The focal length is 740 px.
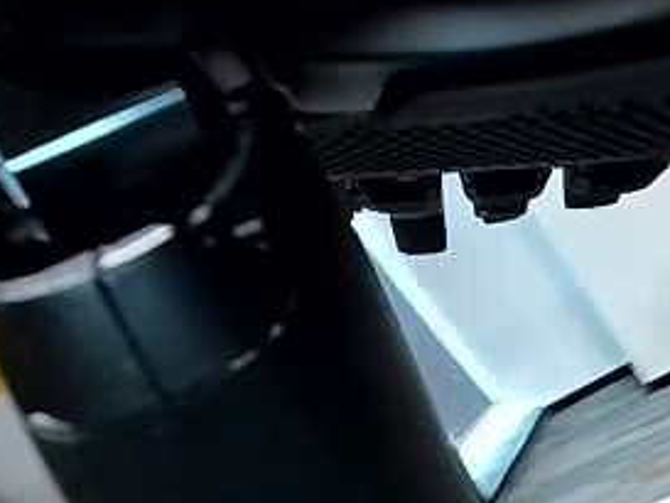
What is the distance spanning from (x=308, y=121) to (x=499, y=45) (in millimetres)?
19

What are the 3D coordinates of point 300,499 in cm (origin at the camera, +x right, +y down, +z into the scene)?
(-0.3, 2.1, 6.2)

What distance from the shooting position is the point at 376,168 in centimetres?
8.3

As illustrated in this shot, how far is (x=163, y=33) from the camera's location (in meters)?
0.06

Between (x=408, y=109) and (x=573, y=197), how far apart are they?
5.5 centimetres

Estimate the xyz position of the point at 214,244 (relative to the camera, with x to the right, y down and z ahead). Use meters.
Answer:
(-0.009, -0.001, 0.058)

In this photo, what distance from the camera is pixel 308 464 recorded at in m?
0.06

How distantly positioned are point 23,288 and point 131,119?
0.051ft

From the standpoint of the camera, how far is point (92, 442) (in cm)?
6.1

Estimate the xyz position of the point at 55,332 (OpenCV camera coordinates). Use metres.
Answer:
(-0.021, 0.006, 0.059)

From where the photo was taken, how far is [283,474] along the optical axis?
0.06 metres

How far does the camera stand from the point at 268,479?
0.200ft

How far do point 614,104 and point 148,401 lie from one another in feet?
0.16

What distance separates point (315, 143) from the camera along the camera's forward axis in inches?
2.99

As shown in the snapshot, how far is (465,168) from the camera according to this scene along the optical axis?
8.6 centimetres

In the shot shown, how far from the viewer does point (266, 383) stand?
0.06 metres

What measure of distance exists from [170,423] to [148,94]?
2.5 cm
